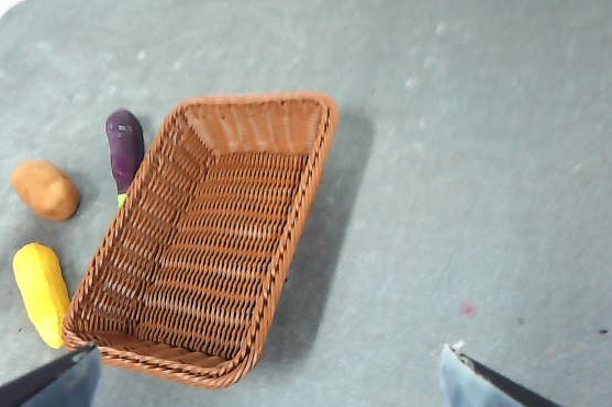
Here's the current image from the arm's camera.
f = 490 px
- Suppose the length of the reddish-brown woven wicker basket at (177, 295) minus the length of the potato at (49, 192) came out above zero. Must something have gone wrong?
(A) yes (B) no
- B
- If a short strip of tape had to go all the way around its width, which is it less likely to reach around, the reddish-brown woven wicker basket at (177, 295) or the potato?
(A) the reddish-brown woven wicker basket (B) the potato
- A
- If the picture stays fixed, which way must the frame move to put the potato in the centre, right or left?
(A) left (B) right
- A
